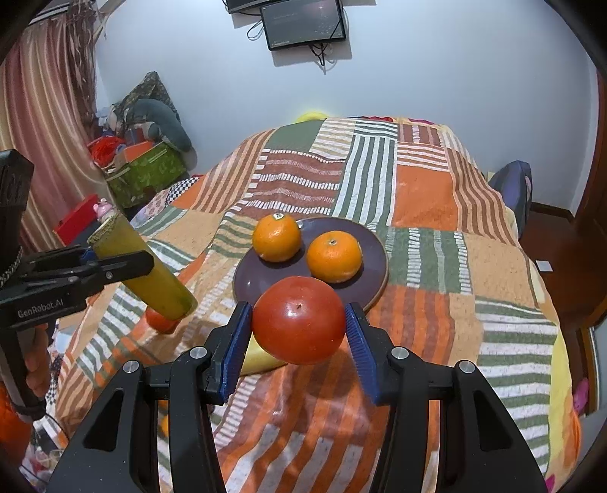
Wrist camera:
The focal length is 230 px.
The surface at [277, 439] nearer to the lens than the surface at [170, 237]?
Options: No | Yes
Yes
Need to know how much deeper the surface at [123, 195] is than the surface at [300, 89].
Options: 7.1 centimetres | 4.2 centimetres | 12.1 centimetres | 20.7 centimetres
20.7 centimetres
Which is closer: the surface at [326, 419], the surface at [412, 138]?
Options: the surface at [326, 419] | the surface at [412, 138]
the surface at [326, 419]
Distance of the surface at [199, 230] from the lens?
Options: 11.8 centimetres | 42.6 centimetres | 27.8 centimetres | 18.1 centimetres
42.6 centimetres
